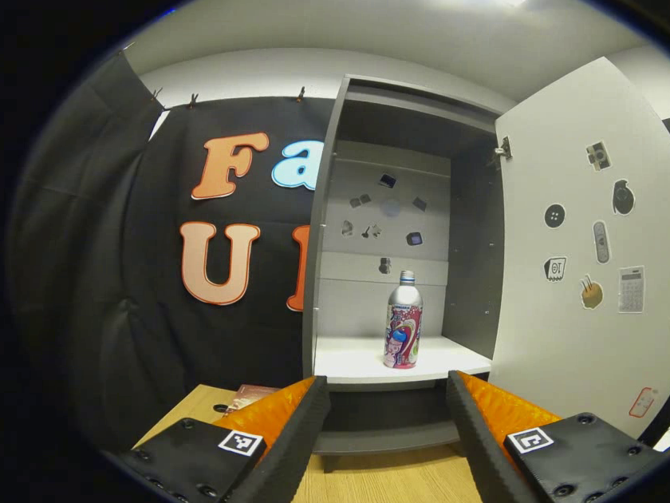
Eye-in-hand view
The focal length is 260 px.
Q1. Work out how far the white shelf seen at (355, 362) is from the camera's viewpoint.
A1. 45.4 cm

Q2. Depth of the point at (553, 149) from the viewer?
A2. 27.1 cm

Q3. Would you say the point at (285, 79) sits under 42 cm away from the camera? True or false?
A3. false

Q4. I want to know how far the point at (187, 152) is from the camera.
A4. 89.6 cm

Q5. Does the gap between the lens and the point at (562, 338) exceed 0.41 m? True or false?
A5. false

